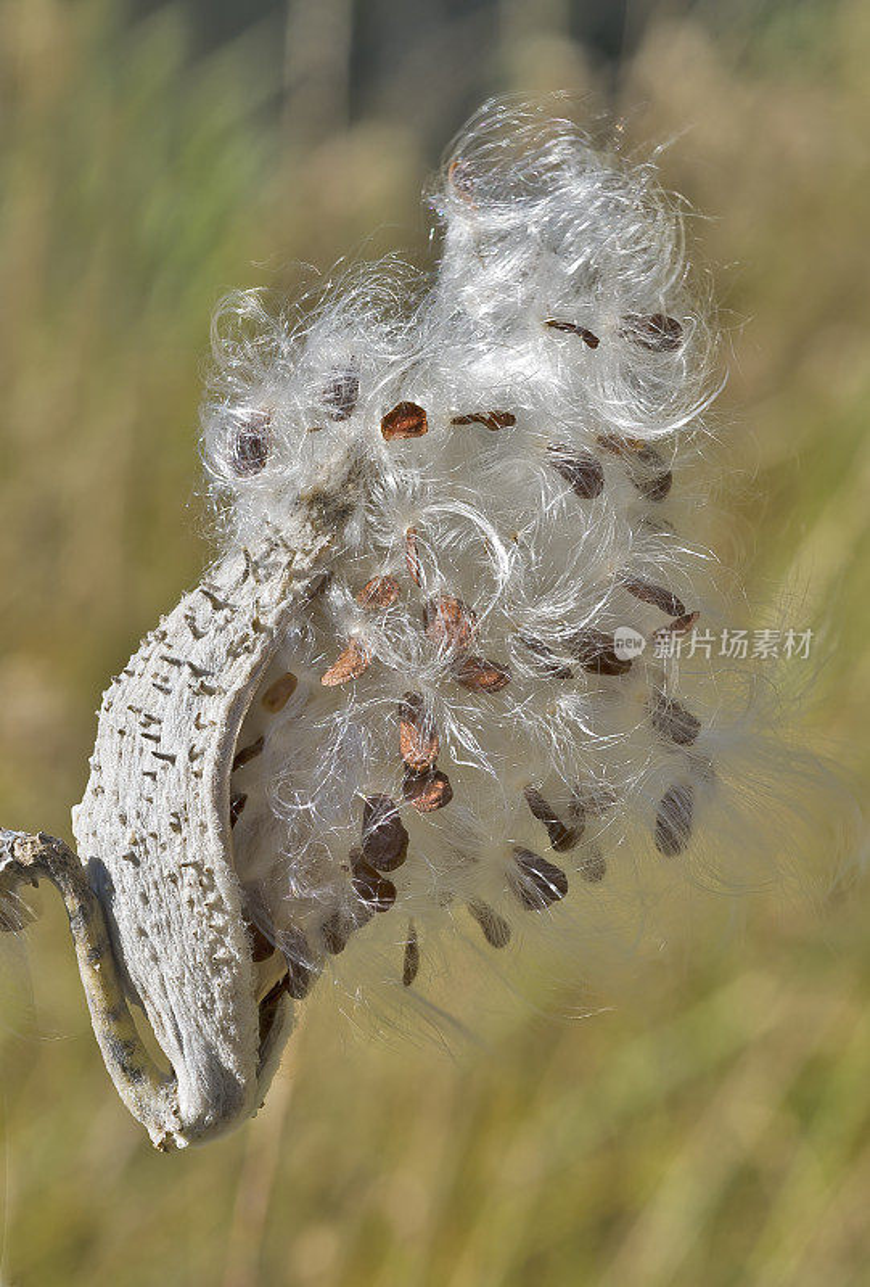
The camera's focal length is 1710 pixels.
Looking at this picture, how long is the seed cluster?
3.4 inches
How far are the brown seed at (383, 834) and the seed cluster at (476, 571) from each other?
1.1 inches
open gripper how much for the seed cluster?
1.9 inches
